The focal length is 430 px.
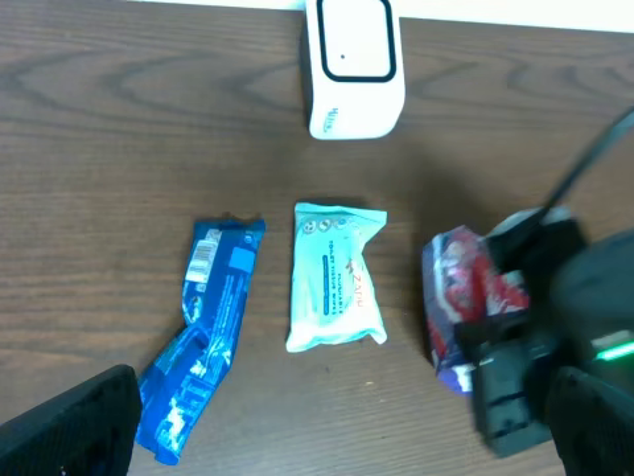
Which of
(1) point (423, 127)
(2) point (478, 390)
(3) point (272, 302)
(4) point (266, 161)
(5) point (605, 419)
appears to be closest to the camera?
(5) point (605, 419)

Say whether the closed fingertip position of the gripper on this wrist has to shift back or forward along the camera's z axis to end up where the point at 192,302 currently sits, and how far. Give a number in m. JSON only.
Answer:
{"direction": "forward", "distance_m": 0.231}

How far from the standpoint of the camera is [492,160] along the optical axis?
1.531 ft

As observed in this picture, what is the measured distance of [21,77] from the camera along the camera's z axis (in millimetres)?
399

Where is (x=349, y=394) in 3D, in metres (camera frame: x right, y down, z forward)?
(0.028, 0.132, 0.360)

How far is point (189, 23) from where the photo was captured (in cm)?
45.1

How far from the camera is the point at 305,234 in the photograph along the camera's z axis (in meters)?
0.371

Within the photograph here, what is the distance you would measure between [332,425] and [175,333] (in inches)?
5.81

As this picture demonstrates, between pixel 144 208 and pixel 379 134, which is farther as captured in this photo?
pixel 379 134

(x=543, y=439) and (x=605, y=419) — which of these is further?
(x=543, y=439)

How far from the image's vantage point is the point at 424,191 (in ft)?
1.435

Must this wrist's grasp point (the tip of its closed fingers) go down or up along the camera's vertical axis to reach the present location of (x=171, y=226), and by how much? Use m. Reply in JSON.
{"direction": "up", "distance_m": 0.044}

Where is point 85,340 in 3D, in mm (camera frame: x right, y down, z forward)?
(-178, 79, 339)

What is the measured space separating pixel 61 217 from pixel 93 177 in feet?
0.139

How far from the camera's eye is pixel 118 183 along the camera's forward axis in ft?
1.255

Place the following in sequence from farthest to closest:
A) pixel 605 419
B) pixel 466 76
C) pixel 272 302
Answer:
pixel 466 76 → pixel 272 302 → pixel 605 419

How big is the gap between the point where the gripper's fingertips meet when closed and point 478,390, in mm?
169

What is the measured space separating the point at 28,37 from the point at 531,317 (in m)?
0.487

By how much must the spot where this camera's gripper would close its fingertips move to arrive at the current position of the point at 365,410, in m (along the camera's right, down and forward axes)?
(0.036, 0.111, 0.263)

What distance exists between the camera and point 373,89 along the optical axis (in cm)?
38.8

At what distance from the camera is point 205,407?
33.8cm

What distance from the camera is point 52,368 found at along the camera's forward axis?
32.9cm

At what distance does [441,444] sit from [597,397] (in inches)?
12.81

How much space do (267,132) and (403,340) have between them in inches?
9.32

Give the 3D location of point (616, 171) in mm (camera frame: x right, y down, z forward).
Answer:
(364, -81, 498)

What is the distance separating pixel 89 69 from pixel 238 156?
0.531 feet

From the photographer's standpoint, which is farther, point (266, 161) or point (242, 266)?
point (266, 161)
